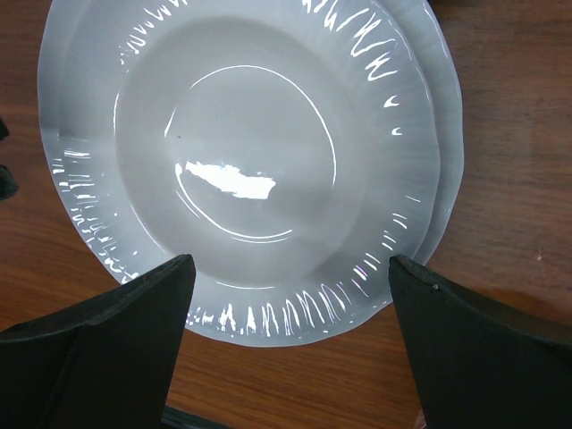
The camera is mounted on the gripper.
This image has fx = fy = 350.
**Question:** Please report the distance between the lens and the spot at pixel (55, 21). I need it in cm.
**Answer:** About 15.9 cm.

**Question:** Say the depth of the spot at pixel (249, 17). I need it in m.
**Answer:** It's roughly 0.140 m from the lens.

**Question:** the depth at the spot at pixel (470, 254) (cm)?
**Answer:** 18.9 cm, roughly.

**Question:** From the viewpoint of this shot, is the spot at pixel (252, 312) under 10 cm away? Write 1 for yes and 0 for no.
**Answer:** 0

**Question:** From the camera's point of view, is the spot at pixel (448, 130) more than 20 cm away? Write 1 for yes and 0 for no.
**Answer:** 0

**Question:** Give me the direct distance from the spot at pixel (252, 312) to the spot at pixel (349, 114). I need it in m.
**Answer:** Around 0.115 m.

